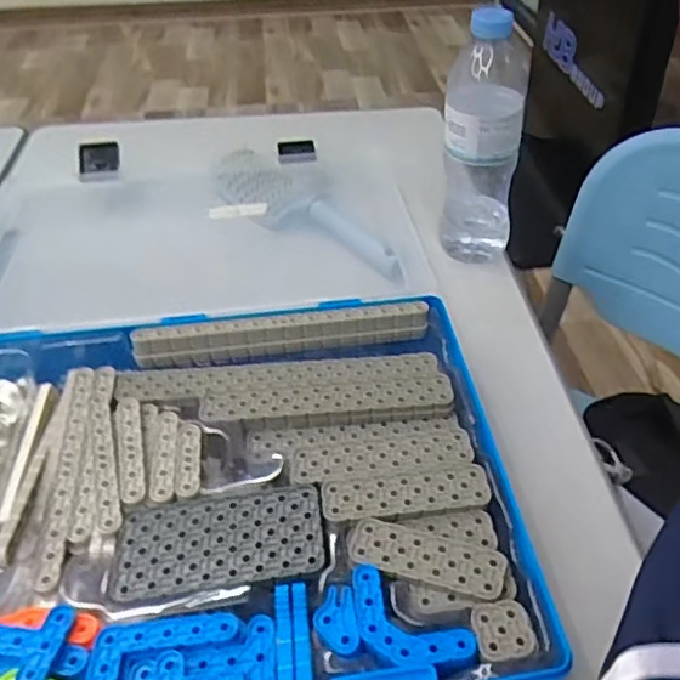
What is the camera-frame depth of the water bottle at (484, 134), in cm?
60.3
